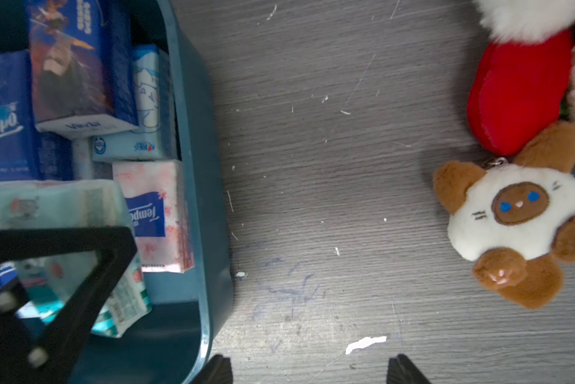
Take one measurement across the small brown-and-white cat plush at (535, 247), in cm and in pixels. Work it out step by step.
True span ≈ 9.1 cm
Edges: (505, 163), (554, 296)
Span in pixels = sqrt((554 - 505)^2 + (296 - 163)^2) = 142 px
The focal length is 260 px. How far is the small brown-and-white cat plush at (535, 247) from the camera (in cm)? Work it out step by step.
Depth = focal length * true span / span in pixels = 260 * 9.1 / 142 = 16.7 cm
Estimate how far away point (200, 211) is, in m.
0.149
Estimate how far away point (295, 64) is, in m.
0.194
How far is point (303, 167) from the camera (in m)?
0.199
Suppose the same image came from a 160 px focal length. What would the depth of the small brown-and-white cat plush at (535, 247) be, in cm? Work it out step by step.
Depth = focal length * true span / span in pixels = 160 * 9.1 / 142 = 10.3 cm
